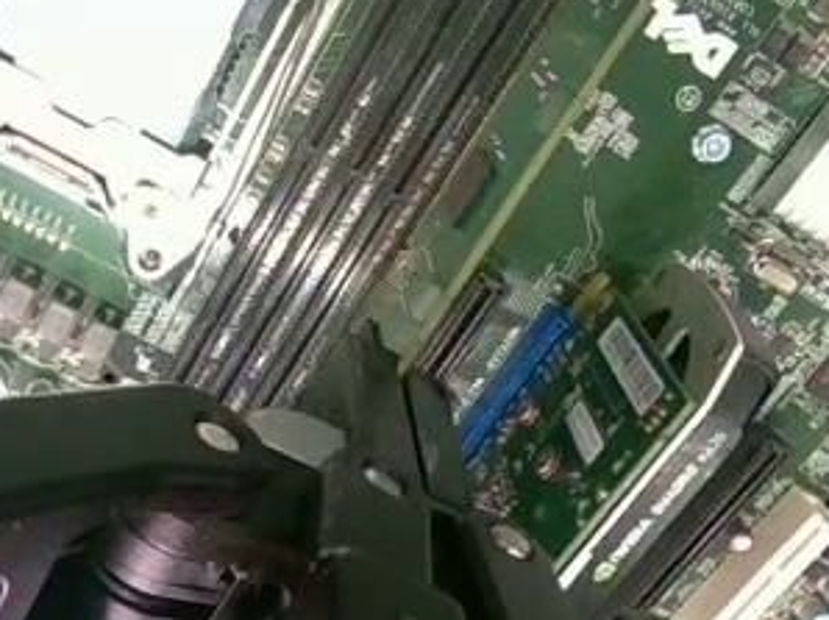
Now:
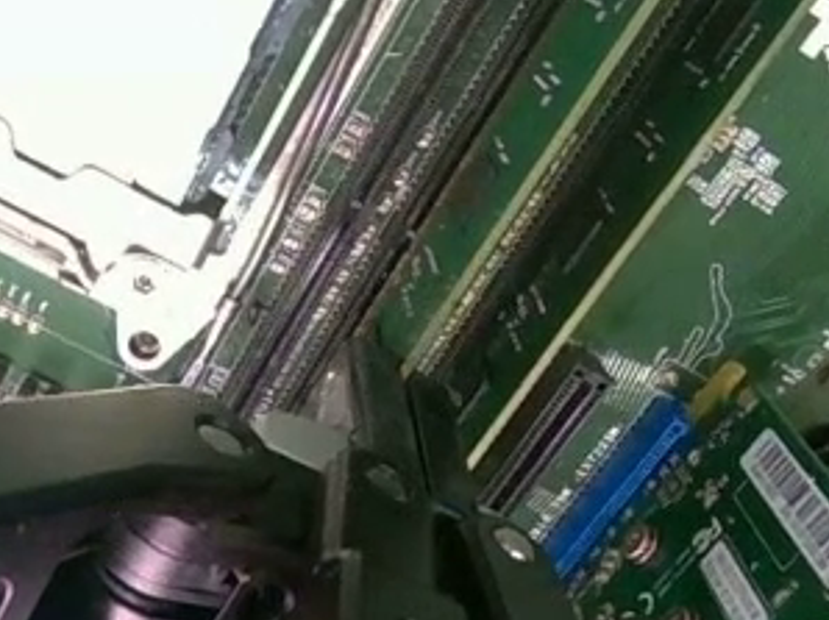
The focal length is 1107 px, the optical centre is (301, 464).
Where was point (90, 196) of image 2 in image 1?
[110, 140]
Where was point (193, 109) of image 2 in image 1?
[188, 75]
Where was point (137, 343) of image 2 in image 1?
[144, 258]
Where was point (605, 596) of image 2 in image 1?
[502, 451]
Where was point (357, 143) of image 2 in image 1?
[312, 102]
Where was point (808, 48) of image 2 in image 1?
[650, 32]
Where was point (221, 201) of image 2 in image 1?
[209, 146]
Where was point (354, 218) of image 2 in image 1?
[310, 160]
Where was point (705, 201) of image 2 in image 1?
[578, 149]
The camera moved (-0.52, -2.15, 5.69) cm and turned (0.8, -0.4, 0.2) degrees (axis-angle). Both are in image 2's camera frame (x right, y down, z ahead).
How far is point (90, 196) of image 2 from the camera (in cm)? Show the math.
In image 1: (110, 140)
Lens distortion: small
With the camera's turn undone = (110, 140) rotated by (-0.8, 0.4, -0.2) degrees = (118, 158)
Parallax in y = 158 - 196 = -38 px
Pixels from centre = 158 - 464 = -306 px
Depth = (focal length * move down - pixels from centre * move ahead) / parallax = (1107 * (-2.15) - (-306) * 5.69) / (-38) = (-2380.05 - (-1741.14)) / (-38) = -638.91 / (-38) = 16.8 cm
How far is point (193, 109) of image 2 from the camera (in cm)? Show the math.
In image 1: (188, 75)
Lens distortion: small
With the camera's turn undone = (188, 75) rotated by (-0.8, 0.4, -0.2) degrees = (195, 93)
Parallax in y = 93 - 109 = -16 px
Pixels from centre = 93 - 464 = -371 px
Depth = (focal length * move down - pixels from centre * move ahead) / parallax = (1107 * (-2.15) - (-371) * 5.69) / (-16) = (-2380.05 - (-2110.99)) / (-16) = -269.06 / (-16) = 16.8 cm
